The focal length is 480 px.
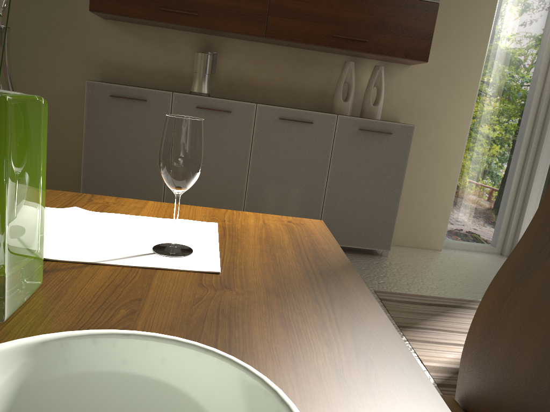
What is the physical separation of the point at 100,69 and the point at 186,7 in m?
0.85

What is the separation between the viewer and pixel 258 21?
126 inches

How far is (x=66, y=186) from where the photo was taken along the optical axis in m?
3.69

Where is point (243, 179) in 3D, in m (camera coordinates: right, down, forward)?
(-0.23, -0.19, 3.44)

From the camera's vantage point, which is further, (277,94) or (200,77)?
(277,94)

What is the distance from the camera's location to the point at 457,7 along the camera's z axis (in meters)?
3.61

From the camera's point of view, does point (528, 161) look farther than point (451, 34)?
Yes

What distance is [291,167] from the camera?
11.3 ft

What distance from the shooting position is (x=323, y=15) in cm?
322

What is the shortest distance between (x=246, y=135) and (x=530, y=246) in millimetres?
2561

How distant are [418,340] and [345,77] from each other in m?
1.95

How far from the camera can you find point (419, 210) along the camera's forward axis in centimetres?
396

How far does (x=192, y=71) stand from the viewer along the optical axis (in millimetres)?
3562

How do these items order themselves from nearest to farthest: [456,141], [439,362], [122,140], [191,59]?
1. [439,362]
2. [122,140]
3. [191,59]
4. [456,141]

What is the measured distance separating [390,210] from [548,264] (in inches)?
106

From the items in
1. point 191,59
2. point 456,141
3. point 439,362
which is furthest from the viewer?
point 456,141

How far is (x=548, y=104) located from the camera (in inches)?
153

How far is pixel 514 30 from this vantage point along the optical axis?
379 cm

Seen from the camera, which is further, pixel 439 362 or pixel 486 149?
pixel 486 149

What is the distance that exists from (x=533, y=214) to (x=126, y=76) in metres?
3.43

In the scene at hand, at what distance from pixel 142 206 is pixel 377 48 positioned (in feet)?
8.70

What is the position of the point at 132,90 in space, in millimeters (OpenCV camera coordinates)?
(-968, -786, 3233)

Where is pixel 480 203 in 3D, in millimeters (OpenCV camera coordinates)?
(1778, -26, 4112)
